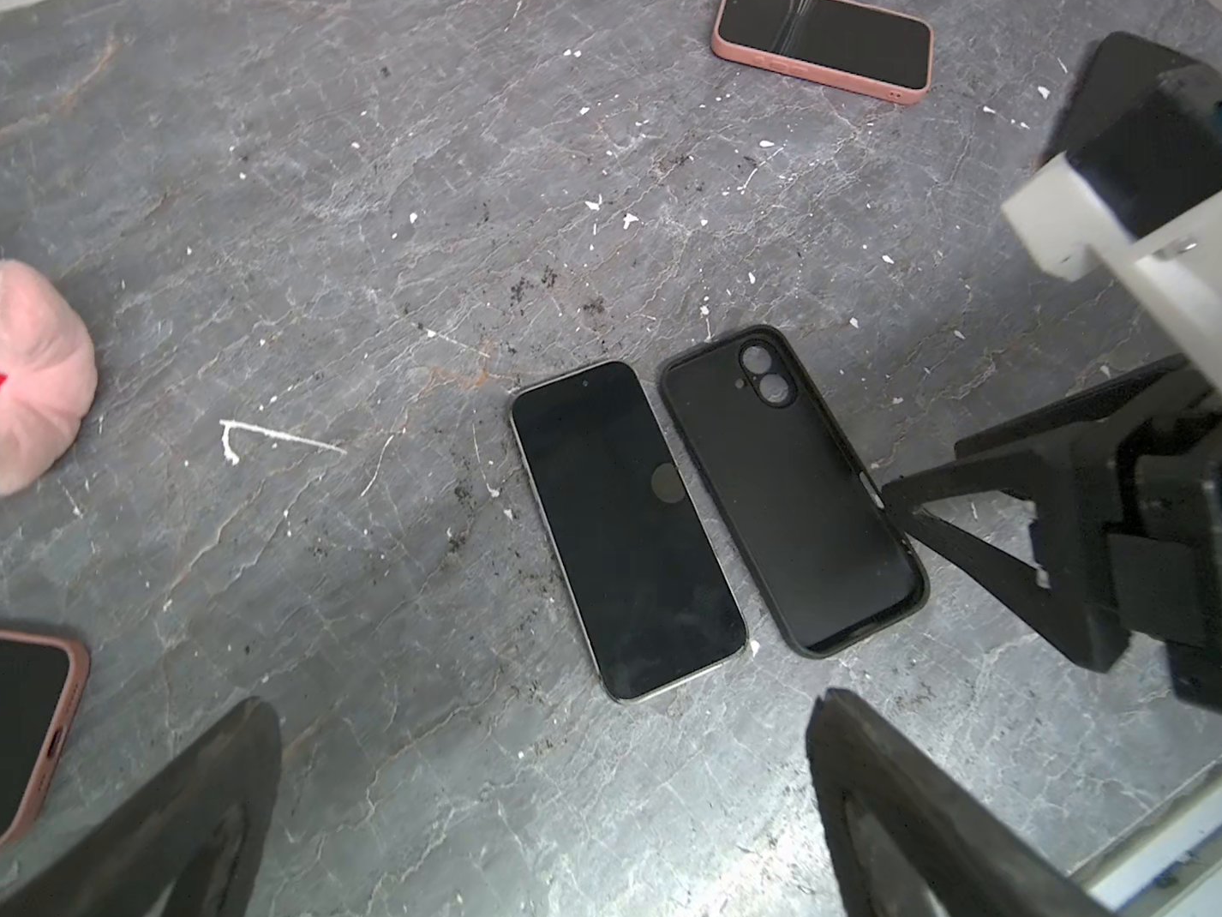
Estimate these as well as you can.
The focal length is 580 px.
Width of the empty phone case at pixel column 788, row 488 please. Reply in plain English.
=> The empty phone case at pixel column 788, row 488: about 80 mm.
